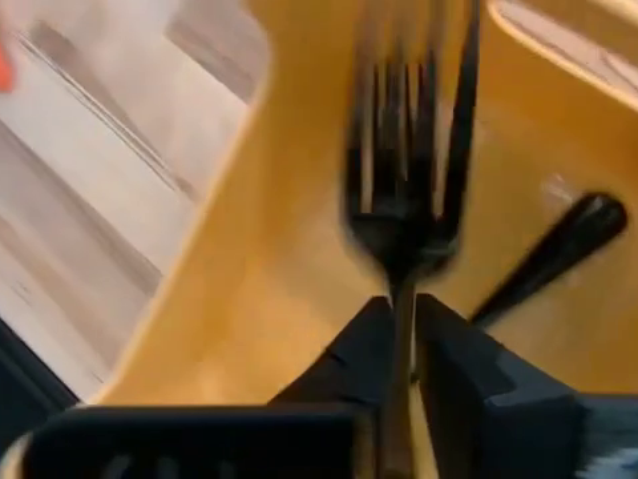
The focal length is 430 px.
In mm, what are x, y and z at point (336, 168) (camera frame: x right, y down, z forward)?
(7, -27, 167)

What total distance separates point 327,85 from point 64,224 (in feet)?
0.510

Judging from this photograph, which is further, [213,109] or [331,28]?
[213,109]

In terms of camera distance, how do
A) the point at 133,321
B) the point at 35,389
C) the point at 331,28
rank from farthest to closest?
1. the point at 35,389
2. the point at 133,321
3. the point at 331,28

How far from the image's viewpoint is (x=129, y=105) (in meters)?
0.203

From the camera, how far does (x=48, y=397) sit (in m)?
0.255

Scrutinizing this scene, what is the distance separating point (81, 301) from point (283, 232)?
0.415ft

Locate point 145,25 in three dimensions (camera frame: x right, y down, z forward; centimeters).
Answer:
(-7.4, -9.2, 19.3)

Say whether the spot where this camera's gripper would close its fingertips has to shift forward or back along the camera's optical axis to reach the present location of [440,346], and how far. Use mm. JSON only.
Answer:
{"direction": "back", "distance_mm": 33}

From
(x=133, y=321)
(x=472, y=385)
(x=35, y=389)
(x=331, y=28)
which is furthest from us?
(x=35, y=389)

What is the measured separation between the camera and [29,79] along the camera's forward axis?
223mm

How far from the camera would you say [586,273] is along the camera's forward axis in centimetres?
13.8

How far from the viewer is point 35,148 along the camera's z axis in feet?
0.751

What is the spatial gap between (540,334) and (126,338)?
0.192 m

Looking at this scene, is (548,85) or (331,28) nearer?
(548,85)

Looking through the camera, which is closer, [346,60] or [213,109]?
[346,60]

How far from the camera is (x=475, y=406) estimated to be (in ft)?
0.195

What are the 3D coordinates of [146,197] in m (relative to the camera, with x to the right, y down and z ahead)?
(-0.079, -0.019, 0.207)

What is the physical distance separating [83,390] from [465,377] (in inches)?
9.52

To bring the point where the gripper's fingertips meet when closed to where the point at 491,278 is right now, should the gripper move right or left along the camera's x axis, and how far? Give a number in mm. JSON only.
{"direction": "right", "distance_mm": 41}

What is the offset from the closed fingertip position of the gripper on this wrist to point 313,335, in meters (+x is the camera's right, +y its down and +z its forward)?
(-0.023, 0.022, 0.074)

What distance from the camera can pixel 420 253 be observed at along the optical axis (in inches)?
5.46

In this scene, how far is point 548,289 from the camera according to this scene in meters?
0.144

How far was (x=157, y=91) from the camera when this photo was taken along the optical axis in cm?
19.6

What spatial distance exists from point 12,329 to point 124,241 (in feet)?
0.336

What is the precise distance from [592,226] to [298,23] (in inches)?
5.03

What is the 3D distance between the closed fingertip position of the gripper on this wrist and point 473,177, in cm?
6.7
